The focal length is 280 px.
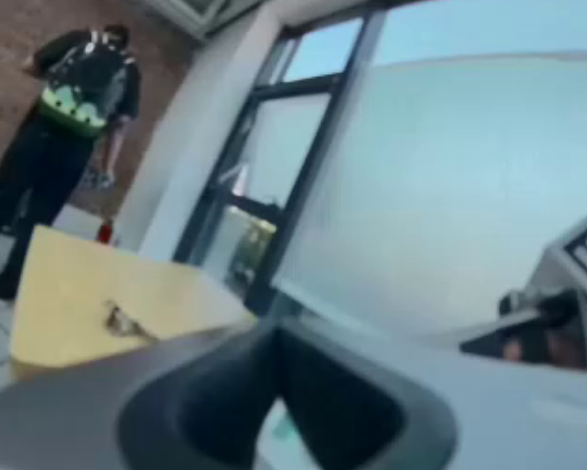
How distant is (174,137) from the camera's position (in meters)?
2.203

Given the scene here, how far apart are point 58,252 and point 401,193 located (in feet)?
4.092

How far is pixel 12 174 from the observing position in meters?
1.019

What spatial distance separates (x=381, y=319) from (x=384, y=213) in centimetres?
44.3

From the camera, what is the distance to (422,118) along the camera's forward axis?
1176 millimetres

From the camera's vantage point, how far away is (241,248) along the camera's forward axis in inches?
76.22

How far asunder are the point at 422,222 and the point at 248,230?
1168 mm

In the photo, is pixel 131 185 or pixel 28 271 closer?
pixel 28 271

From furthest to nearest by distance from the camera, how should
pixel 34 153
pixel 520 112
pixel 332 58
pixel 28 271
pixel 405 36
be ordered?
pixel 332 58
pixel 405 36
pixel 34 153
pixel 520 112
pixel 28 271

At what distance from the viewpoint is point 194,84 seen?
7.741ft

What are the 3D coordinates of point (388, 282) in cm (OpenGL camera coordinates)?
(38.2, -19.8, -113.2)

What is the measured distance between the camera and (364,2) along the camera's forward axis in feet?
5.079

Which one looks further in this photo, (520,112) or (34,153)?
(34,153)

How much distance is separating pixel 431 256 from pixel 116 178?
2.912 metres

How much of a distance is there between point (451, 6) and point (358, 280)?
1.546 meters

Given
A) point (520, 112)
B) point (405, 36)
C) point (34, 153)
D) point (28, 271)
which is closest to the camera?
point (28, 271)

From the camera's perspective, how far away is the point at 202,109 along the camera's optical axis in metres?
1.967

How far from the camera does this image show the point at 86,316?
454mm

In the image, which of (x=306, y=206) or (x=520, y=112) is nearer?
(x=520, y=112)

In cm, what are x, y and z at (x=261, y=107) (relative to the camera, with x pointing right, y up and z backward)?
(-25.3, 103.4, -211.2)

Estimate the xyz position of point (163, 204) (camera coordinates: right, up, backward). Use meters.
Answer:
(-0.940, 0.201, -1.898)

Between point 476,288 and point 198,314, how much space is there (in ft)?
2.950

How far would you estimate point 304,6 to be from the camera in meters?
1.775
